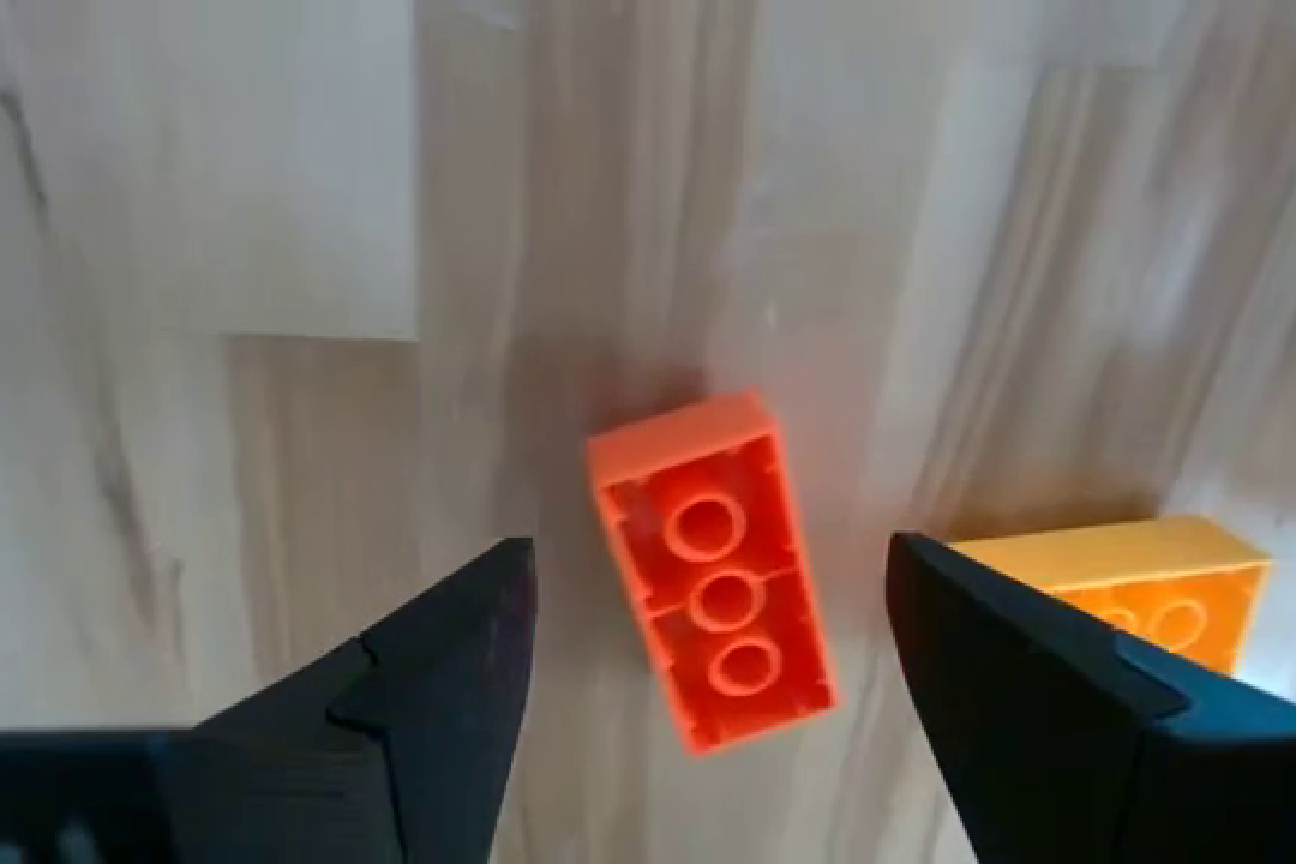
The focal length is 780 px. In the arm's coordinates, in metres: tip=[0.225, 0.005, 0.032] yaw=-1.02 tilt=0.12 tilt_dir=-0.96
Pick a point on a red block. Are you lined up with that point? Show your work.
Red block: pixel (692, 493)
Spot straight below the gripper: (686, 492)
Offset right in the picture ≈ 0.001 m
Offset up in the picture ≈ -0.001 m
Picture right, in the arm's axes = (cos(yaw), sin(yaw)) = (cos(-1.02), sin(-1.02)) = (0.523, -0.852)
Picture up, in the arm's axes = (-sin(yaw), cos(yaw)) = (0.852, 0.523)
Move = offset right × picture right + offset up × picture up = 0.001 × (0.523, -0.852) + (-0.001) × (0.852, 0.523) = (0.000, -0.001) m
New position = tip + move = (0.225, 0.005) + (0.000, -0.001) = (0.225, 0.004) m
Distance to move = √(0.000² + (-0.001)²) = 0.001 m
Lined up (within 0.02 m)? 0.001 < 0.02, so yes
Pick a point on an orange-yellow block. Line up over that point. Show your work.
Orange-yellow block: pixel (1162, 574)
Spot straight below the gripper: (686, 492)
Offset right in the picture ≈ 0.100 m
Offset up in the picture ≈ -0.026 m
Picture right, in the arm's axes = (cos(yaw), sin(yaw)) = (cos(-1.02), sin(-1.02)) = (0.523, -0.852)
Picture up, in the arm's axes = (-sin(yaw), cos(yaw)) = (0.852, 0.523)
Move = offset right × picture right + offset up × picture up = 0.100 × (0.523, -0.852) + (-0.026) × (0.852, 0.523) = (0.030, -0.099) m
New position = tip + move = (0.225, 0.005) + (0.030, -0.099) = (0.255, -0.094) m
Distance to move = √(0.030² + (-0.099)²) = 0.103 m
Already lined up (within 0.02 m)? 0.103 ≥ 0.02, so no
